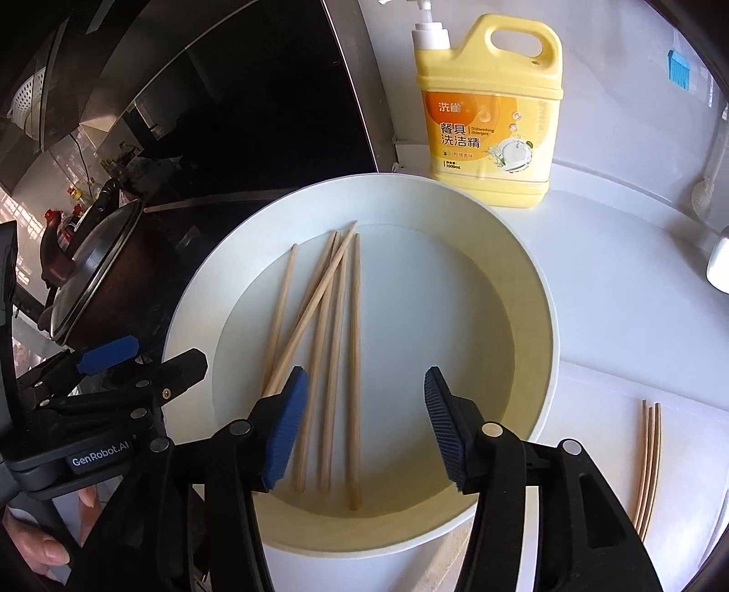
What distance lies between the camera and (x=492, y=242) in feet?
0.629

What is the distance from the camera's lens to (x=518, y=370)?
0.170 m

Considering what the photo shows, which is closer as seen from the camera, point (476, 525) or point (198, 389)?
point (476, 525)

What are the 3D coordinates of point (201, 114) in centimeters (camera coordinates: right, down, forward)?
(-25.4, -30.2, 29.6)

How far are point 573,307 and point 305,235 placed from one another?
27.6cm

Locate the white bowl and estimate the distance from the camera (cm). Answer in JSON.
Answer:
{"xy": [533, 291], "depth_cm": 15.4}

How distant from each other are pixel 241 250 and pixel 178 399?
154 millimetres

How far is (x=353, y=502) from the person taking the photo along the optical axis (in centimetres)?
15.6

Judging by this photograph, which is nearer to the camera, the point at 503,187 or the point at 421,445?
the point at 421,445

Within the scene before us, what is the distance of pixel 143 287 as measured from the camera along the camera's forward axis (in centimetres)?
20.8

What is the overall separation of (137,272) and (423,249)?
0.900ft

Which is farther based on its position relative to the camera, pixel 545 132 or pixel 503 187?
pixel 503 187

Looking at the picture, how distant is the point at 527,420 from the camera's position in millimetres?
122

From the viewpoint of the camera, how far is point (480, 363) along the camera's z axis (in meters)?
0.187

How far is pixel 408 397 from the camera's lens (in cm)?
18.7

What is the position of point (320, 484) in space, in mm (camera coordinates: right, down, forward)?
(-32, 121, 167)

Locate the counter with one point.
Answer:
[629, 318]

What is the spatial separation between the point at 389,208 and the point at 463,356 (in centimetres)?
15.2

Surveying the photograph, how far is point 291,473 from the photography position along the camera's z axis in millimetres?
175
